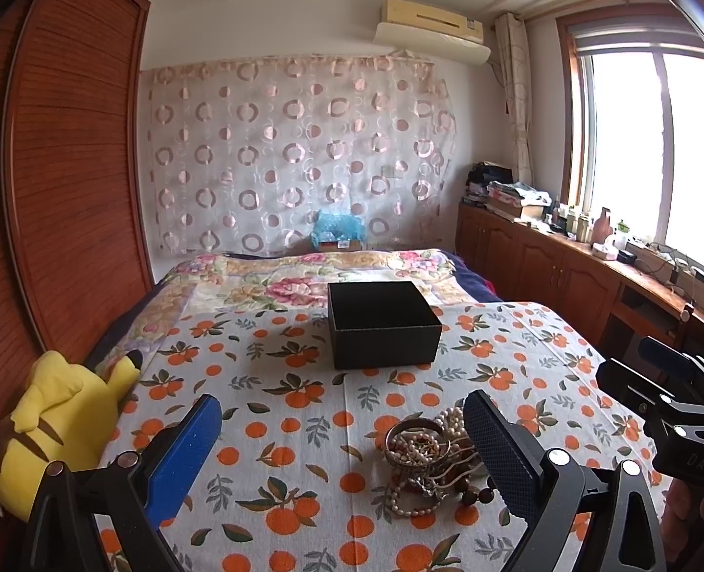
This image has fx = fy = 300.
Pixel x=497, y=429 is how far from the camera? Looks like 3 inches.
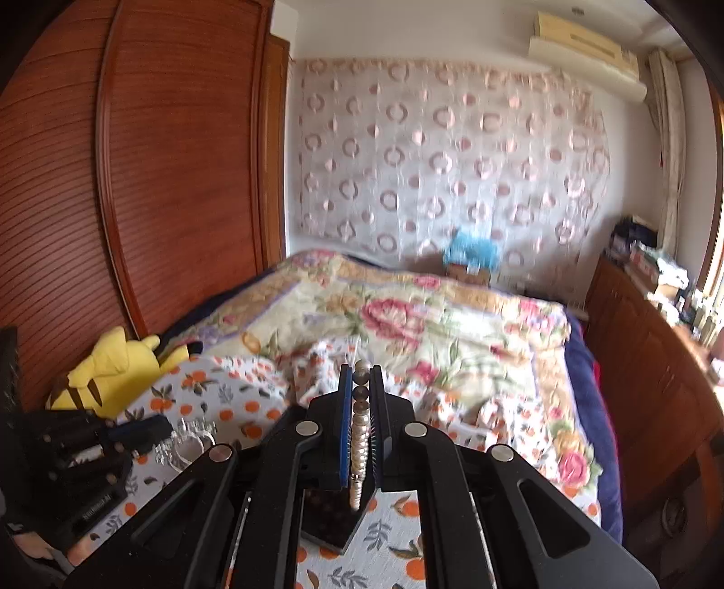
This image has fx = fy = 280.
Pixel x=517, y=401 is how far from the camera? Looks like 27 inches.
